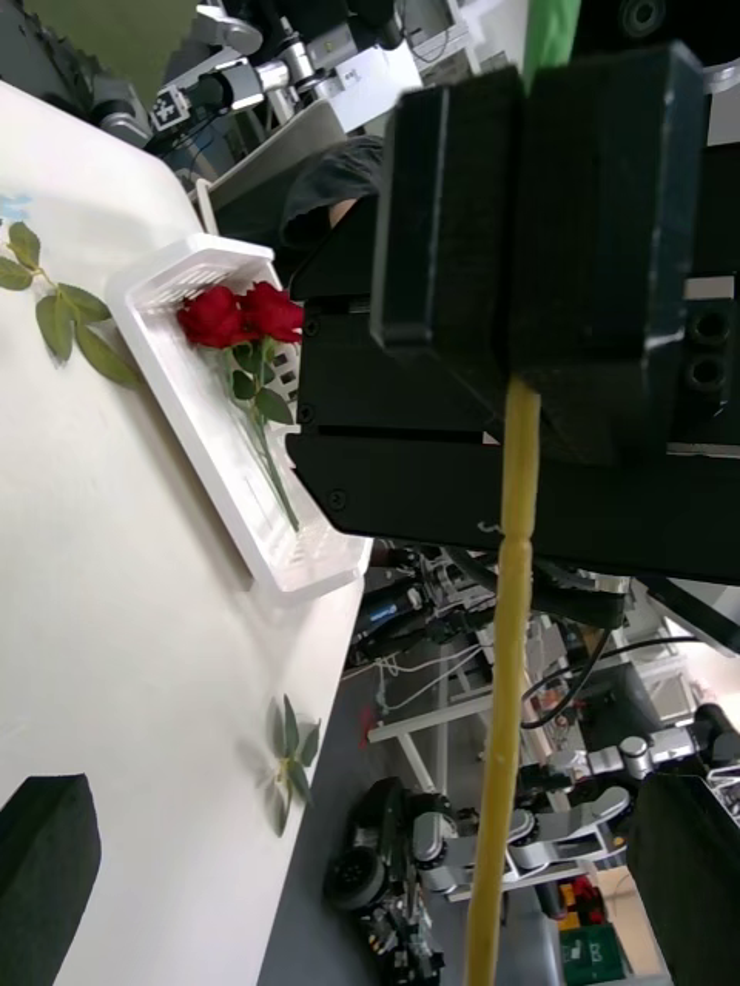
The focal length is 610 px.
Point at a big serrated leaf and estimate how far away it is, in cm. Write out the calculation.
Position in the image: (96, 350)
Edge pixels: (76, 333), (131, 384)
Size in the image = √((131 - 76)² + (384 - 333)²) = 75 px
Real size ≈ 6.7 cm
Distance = focal length × real size / size in the image = 610 × 6.7 / 75 = 54.5 cm
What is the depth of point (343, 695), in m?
2.693
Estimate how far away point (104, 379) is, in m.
0.533
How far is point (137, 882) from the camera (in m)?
0.367
